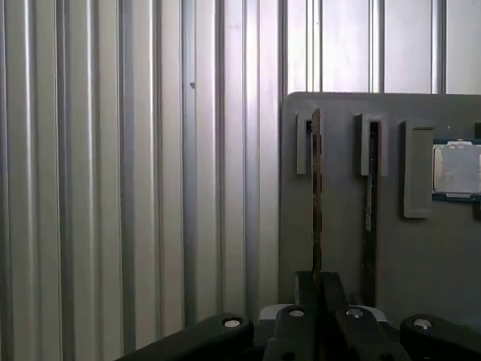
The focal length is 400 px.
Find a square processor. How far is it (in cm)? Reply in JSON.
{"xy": [462, 162], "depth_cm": 23.3}
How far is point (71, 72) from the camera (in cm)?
24.8
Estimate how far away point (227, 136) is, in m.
0.249
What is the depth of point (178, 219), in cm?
25.0
